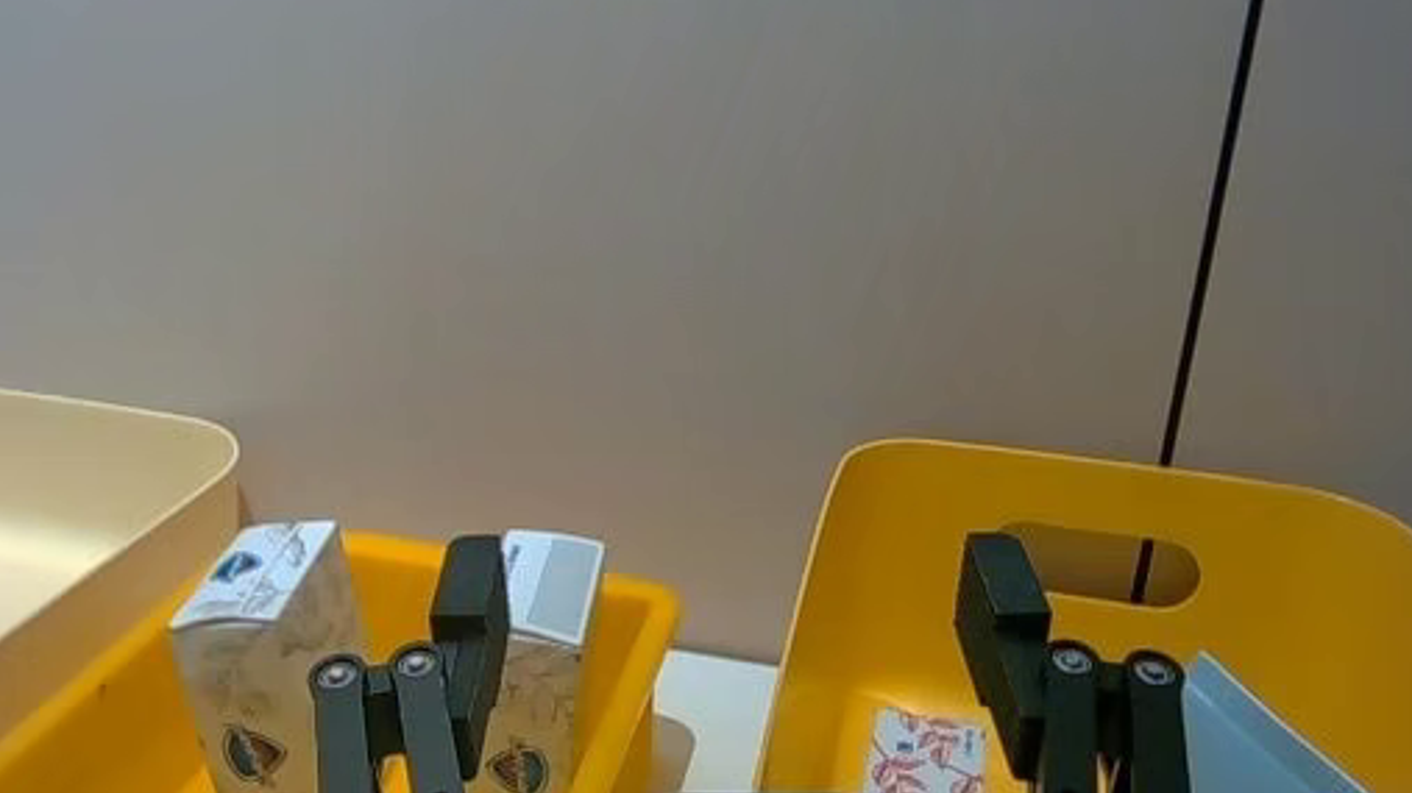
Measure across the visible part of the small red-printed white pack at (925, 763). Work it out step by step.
Real span ≈ 4.4 cm
Endpoints: (870, 755), (983, 773)
Span in the image = √((983 − 870)² + (773 − 755)²) = 114 px
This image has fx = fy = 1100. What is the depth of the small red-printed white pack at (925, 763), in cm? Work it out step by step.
Distance from the camera = focal length × real span ÷ span in the image = 1100 × 4.4 ÷ 114 = 42.5 cm
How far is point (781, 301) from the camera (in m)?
0.432
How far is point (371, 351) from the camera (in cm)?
48.4
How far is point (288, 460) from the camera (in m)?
0.515
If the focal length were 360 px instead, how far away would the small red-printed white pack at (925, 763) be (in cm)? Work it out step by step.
Distance from the camera = focal length × real span ÷ span in the image = 360 × 4.4 ÷ 114 = 13.9 cm
